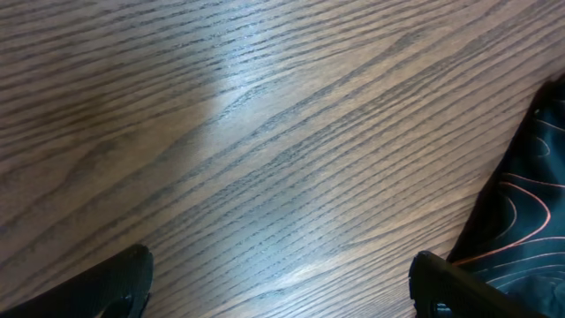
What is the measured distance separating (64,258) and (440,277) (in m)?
0.174

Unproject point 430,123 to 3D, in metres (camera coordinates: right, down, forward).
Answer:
(0.100, -0.025, 0.193)

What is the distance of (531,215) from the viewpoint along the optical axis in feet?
0.729

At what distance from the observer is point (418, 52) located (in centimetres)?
17.8

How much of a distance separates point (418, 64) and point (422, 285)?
14.2 centimetres

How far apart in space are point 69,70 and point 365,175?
171mm

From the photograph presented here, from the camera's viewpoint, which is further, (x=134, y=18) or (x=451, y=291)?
(x=134, y=18)

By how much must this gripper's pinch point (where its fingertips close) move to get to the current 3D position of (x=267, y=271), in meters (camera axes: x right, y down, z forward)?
(-0.010, 0.039, 0.090)

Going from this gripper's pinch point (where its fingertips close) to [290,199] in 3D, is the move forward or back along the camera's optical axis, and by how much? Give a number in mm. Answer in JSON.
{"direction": "forward", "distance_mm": 82}

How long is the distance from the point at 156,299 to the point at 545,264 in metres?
0.311

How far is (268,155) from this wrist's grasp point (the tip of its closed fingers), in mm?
80

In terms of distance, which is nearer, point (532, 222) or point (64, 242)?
point (64, 242)

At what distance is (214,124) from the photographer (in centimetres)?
15.3

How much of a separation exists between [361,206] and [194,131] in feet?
0.386

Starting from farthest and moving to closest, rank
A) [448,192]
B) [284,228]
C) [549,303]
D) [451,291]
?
[549,303] > [448,192] > [284,228] > [451,291]

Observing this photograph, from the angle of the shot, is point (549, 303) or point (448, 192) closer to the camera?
point (448, 192)

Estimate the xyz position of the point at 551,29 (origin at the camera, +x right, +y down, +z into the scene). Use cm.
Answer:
(19.1, -9.3, 20.3)

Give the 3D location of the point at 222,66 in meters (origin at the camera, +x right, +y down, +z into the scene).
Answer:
(-0.031, -0.048, 0.147)

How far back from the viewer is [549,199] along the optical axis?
0.220 m

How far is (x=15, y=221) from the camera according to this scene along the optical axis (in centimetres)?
13.8

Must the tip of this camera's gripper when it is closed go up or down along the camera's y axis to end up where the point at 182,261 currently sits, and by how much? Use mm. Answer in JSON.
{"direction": "down", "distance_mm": 26}

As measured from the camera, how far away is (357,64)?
0.168 m

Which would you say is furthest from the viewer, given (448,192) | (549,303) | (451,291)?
(549,303)

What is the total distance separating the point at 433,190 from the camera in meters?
0.209

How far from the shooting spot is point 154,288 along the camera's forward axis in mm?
166

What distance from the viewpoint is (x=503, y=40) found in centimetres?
19.4

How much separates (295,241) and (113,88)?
5.26 inches
